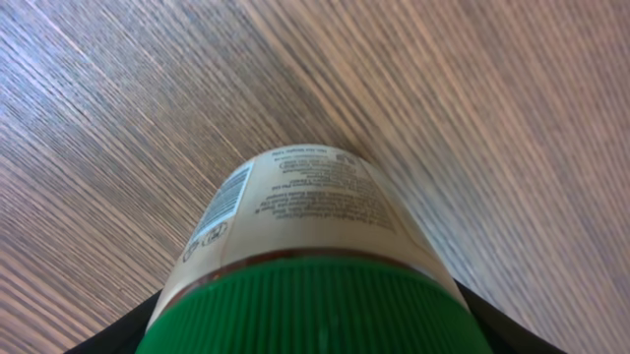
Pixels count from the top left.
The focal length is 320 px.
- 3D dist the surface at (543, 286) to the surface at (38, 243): 20.9 centimeters
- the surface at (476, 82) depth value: 11.1 centimeters
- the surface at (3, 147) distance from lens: 10.8 centimeters
